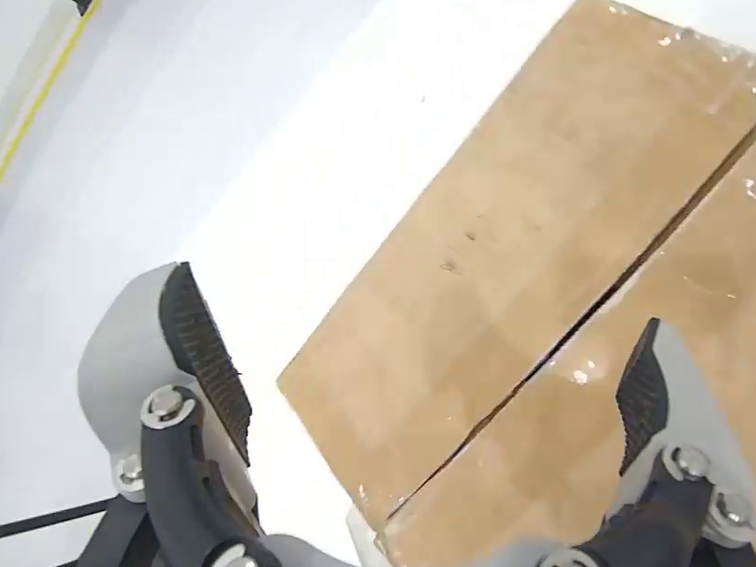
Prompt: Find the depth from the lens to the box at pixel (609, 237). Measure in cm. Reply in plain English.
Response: That's 21.8cm.

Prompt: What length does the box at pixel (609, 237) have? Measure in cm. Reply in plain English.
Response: 30.9cm or so.

